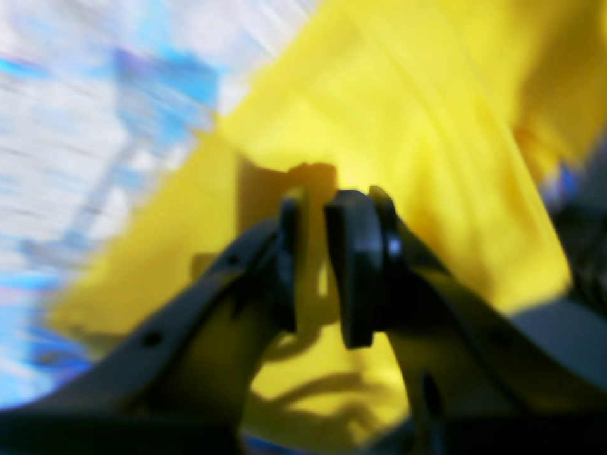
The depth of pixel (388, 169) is 16.1 cm.
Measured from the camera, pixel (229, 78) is 16.1 cm away.
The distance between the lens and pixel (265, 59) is 15.9 cm.
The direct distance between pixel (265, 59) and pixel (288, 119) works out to 2.8 cm.
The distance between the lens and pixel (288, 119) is 16.4 cm.
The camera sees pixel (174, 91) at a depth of 16.2 cm.
